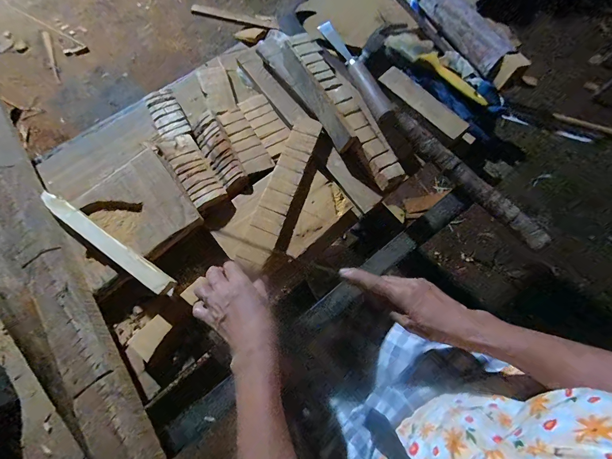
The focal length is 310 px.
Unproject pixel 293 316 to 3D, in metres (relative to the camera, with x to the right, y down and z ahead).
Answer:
(-0.018, 0.122, 0.430)

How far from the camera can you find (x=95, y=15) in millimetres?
1609

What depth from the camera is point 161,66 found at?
4.435ft

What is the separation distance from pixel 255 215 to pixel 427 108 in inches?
13.07

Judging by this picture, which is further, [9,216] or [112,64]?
[112,64]

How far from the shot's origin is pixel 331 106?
1.541 ft

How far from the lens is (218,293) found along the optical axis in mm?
359

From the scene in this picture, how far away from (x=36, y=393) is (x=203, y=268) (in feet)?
0.834

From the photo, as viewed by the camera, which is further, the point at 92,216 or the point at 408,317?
the point at 92,216

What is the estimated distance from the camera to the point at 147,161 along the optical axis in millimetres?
463

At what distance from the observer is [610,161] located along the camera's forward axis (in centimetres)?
53.2

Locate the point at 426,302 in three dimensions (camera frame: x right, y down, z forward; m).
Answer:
(0.136, 0.083, 0.348)

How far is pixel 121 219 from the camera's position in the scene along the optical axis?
0.444 m

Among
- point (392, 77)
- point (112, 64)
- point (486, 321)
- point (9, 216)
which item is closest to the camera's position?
point (486, 321)

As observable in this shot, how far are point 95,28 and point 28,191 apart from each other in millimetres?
1650

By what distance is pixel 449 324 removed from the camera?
1.101ft

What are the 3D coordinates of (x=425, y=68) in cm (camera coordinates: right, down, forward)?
(20.8, -28.1, 53.5)

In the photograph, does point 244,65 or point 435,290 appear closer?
point 435,290

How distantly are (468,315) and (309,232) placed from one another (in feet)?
0.749

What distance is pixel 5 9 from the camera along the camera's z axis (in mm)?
1546

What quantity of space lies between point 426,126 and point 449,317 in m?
0.315

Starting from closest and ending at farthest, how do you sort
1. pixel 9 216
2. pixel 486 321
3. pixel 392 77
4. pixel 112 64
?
pixel 486 321 < pixel 9 216 < pixel 392 77 < pixel 112 64

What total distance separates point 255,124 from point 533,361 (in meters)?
0.489
